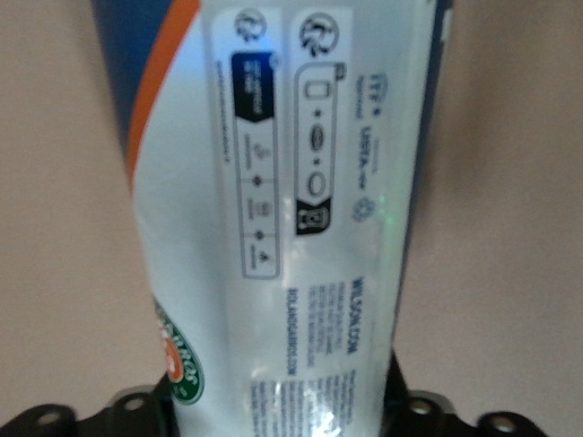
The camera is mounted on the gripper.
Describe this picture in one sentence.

A shiny white, blue and orange container with printed labels fills the middle of the view, with black gripper parts at the bottom edge and a plain beige surface behind it.

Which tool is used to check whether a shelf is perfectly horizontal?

A spirit level

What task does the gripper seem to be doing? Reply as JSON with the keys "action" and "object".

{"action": "grasping or holding", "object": "shiny printed container"}

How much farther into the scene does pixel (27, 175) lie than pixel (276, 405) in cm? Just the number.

6.0

